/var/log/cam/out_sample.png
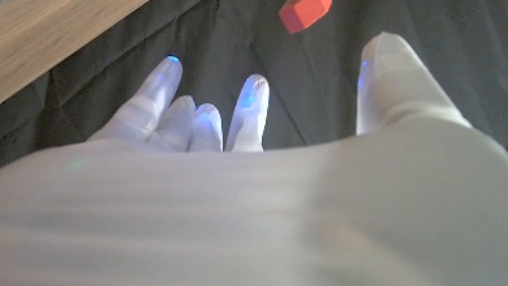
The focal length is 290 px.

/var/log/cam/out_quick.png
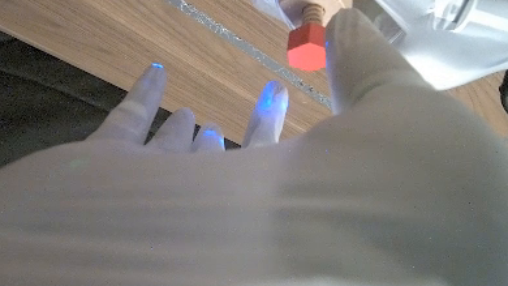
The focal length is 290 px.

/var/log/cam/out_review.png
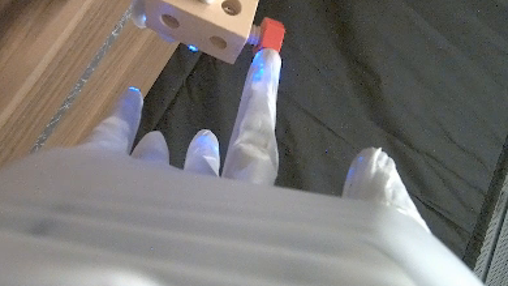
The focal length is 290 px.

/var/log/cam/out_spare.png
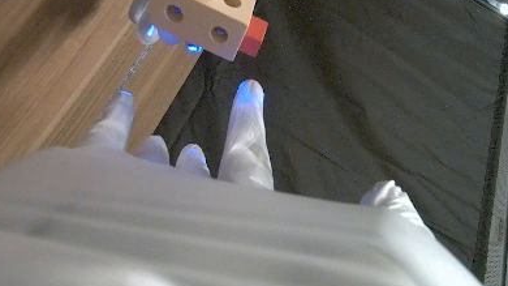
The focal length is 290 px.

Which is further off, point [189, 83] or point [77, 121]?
point [189, 83]
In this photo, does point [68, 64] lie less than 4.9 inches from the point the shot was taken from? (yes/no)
no
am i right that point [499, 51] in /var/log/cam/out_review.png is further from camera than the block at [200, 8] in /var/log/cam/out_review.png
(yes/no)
yes
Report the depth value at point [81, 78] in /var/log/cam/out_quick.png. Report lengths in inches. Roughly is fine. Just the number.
19
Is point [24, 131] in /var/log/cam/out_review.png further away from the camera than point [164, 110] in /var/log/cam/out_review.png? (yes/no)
no
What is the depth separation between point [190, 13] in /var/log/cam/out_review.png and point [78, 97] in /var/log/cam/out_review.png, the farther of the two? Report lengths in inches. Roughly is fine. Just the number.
8
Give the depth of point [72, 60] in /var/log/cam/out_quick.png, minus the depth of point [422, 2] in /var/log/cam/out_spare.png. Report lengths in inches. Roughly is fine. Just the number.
-20
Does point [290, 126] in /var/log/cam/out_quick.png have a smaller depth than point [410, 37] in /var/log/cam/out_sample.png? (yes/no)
yes
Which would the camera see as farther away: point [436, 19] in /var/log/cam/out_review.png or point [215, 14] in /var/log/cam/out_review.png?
point [436, 19] in /var/log/cam/out_review.png
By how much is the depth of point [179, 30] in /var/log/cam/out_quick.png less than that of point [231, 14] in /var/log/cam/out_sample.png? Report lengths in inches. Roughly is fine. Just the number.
8
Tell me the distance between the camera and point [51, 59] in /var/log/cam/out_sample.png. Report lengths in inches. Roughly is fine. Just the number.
18
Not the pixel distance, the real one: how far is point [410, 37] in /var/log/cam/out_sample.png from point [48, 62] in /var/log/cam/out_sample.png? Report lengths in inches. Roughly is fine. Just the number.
31
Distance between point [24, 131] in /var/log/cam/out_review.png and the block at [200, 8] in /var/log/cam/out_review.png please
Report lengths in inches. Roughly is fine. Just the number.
10
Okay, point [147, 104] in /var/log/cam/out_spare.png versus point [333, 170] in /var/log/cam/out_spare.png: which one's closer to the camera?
point [147, 104] in /var/log/cam/out_spare.png
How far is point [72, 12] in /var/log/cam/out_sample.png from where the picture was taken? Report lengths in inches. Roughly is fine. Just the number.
15
